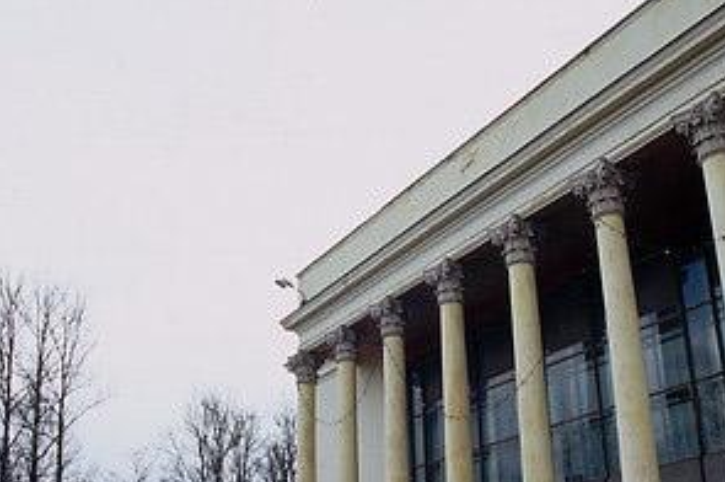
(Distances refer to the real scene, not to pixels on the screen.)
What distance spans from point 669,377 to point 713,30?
26.6 ft

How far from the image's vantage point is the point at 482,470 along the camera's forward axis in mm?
22287

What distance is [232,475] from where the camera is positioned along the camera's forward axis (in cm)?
4292

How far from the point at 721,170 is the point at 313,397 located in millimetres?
15701

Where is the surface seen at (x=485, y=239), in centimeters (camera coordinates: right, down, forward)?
(306, 1, 1915)

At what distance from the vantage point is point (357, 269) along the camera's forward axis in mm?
23355

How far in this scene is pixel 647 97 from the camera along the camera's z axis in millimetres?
15614

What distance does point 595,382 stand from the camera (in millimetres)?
19771

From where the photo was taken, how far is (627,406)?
46.7ft

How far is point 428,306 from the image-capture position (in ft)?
77.5

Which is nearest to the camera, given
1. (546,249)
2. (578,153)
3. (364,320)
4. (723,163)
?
(723,163)

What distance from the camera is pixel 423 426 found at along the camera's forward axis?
1006 inches

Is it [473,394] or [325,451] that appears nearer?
[473,394]

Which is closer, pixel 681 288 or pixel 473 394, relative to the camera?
pixel 681 288

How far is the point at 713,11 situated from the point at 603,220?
4.36 metres

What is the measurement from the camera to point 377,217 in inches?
1017

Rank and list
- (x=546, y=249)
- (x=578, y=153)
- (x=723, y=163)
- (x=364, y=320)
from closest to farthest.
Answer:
(x=723, y=163), (x=578, y=153), (x=546, y=249), (x=364, y=320)

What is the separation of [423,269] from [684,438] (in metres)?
7.94

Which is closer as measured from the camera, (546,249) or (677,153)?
(677,153)

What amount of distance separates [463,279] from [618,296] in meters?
6.05

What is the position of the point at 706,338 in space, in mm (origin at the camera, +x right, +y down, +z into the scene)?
(8049, 2272, 17513)

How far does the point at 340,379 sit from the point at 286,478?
22.2 meters

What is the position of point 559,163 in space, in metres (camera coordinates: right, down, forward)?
(4.42, -1.69, 17.38)
